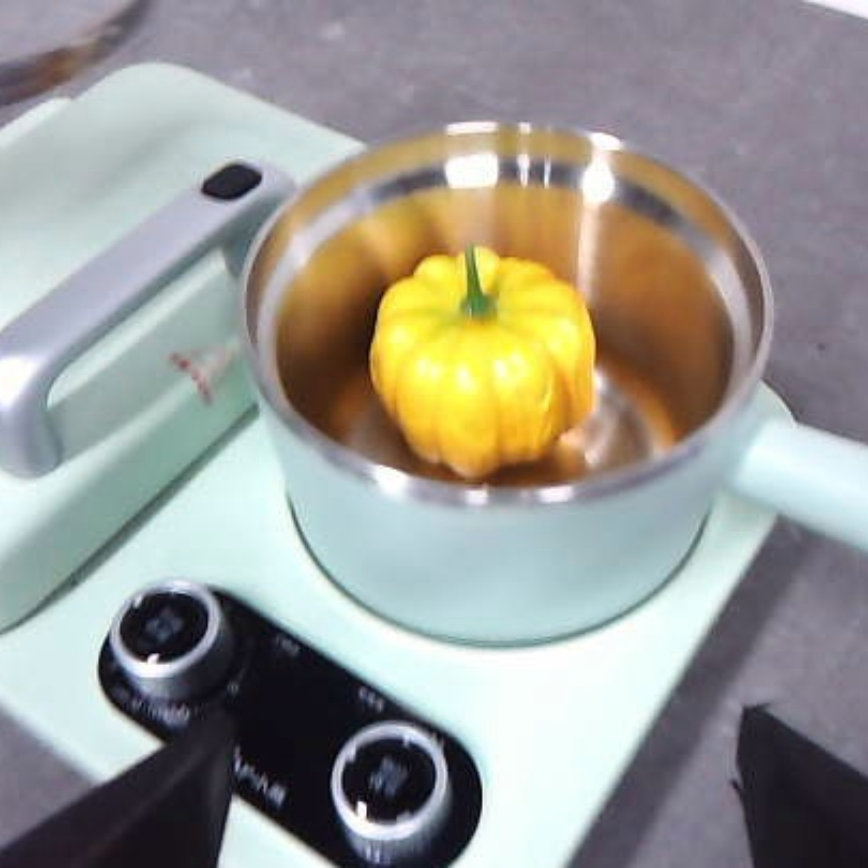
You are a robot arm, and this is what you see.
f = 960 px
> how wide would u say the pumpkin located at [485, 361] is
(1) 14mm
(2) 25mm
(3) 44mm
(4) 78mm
4
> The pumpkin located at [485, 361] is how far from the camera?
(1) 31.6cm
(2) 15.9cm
1
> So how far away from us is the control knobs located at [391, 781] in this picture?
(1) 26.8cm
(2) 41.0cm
1
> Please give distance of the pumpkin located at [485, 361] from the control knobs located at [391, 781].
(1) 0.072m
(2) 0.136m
2
